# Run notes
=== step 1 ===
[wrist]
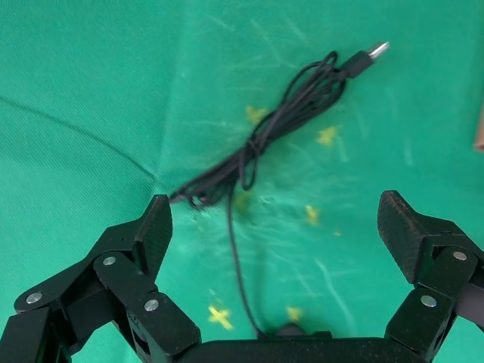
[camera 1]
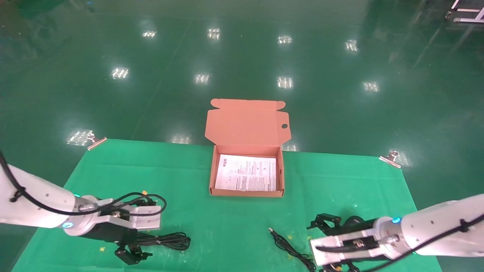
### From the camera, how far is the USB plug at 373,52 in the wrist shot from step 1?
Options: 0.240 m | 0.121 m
0.240 m

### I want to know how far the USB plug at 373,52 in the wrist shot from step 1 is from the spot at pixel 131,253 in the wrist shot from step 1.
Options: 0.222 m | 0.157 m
0.222 m

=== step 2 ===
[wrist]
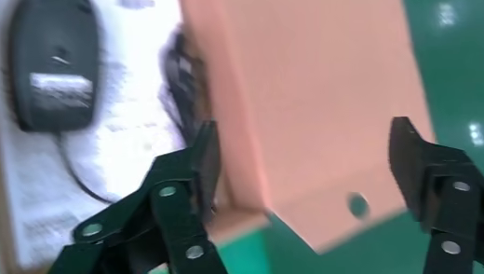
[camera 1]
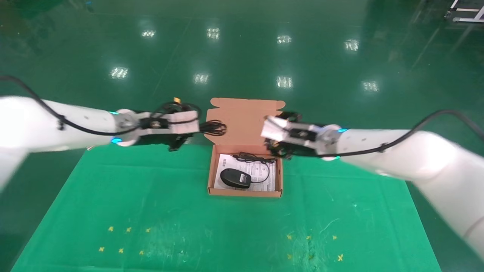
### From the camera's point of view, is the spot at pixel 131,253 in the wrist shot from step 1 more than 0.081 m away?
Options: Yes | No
Yes

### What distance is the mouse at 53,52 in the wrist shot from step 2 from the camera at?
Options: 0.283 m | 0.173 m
0.283 m

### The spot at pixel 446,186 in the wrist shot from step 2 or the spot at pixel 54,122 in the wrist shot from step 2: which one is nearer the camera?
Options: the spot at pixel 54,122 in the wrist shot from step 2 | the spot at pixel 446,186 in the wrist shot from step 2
the spot at pixel 446,186 in the wrist shot from step 2

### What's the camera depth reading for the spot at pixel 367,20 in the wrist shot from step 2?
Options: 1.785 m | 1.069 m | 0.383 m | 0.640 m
0.383 m

